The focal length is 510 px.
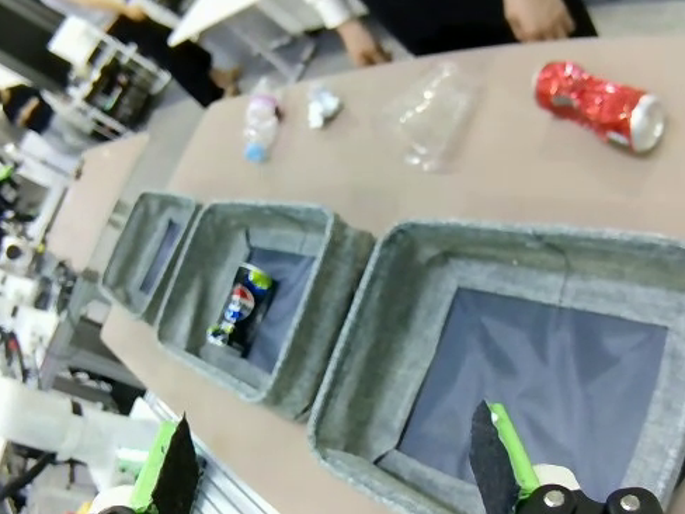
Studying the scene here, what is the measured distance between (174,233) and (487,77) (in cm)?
66.2

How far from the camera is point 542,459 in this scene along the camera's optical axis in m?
0.352

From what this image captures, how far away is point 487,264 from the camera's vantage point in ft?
1.492

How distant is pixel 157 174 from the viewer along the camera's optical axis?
3.701m

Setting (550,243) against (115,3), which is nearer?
(550,243)

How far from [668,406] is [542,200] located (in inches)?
8.94

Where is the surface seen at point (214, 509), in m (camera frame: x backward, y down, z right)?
(-0.786, 0.430, -0.215)

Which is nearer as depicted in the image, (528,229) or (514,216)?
(528,229)

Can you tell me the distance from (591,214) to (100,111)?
500.2 centimetres

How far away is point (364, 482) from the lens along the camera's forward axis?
0.370 metres

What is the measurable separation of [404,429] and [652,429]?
219 mm

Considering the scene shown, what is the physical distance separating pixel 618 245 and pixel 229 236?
22.17 inches

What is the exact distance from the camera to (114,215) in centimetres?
179.2

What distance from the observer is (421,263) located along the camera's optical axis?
484 millimetres

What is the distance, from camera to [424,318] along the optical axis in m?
0.478

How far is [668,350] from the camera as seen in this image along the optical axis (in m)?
0.318

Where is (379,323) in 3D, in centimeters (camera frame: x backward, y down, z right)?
(-46.0, 6.0, 3.4)

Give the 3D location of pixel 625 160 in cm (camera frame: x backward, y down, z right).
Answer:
(-41.3, -9.0, 25.6)

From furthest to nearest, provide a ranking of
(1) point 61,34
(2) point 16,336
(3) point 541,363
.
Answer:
1. (1) point 61,34
2. (2) point 16,336
3. (3) point 541,363

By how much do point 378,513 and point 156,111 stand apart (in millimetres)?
4740

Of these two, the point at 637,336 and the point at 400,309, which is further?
the point at 400,309

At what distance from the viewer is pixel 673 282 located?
32.1cm

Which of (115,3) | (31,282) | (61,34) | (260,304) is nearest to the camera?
(260,304)
